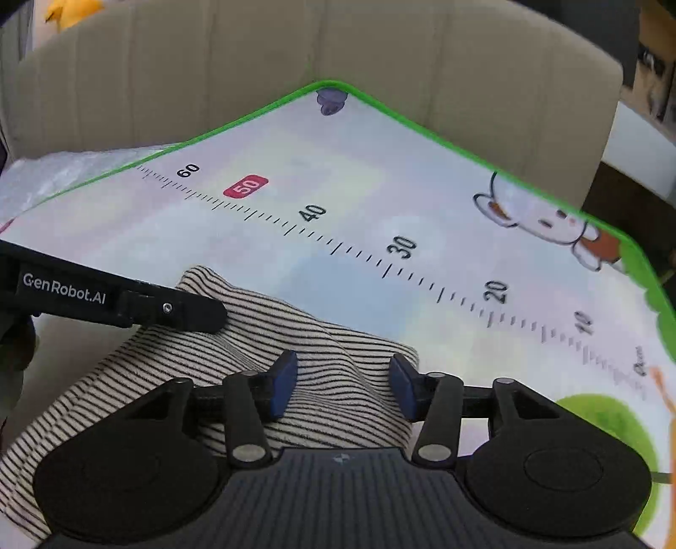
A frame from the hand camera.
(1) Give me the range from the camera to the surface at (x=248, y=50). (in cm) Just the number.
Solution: 38.5
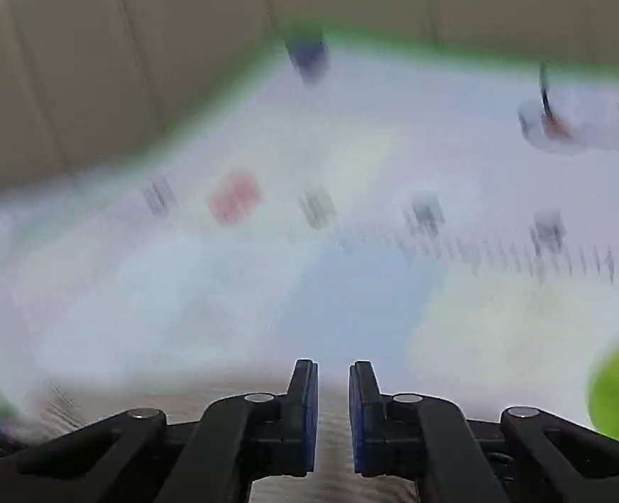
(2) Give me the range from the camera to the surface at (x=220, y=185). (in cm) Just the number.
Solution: 55.4
